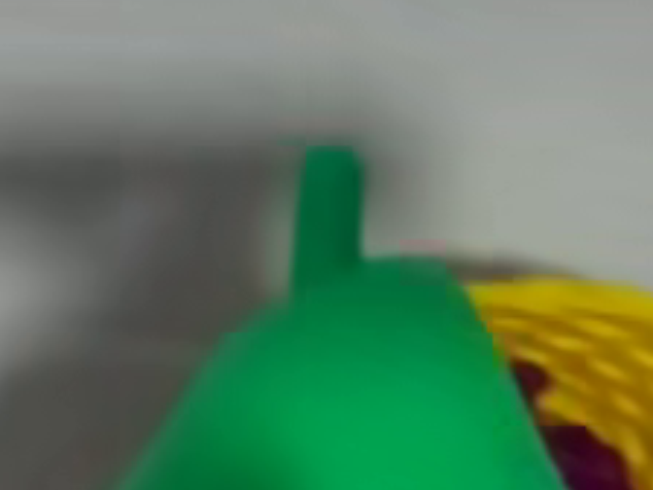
In this image, is the surface at (462, 281) over 0.6m away from the camera?
Options: Yes | No
No
How far away does the surface at (83, 409) sit from the point where this was shot?
Options: 0.366m | 0.637m
0.366m
What's the length of the vector from the surface at (275, 255) to the surface at (462, 281)?
Options: 0.120m | 0.066m | 0.020m | 0.036m
0.066m
How far away from the viewer does the surface at (167, 103) sit?
Options: 0.235m | 0.388m
0.388m
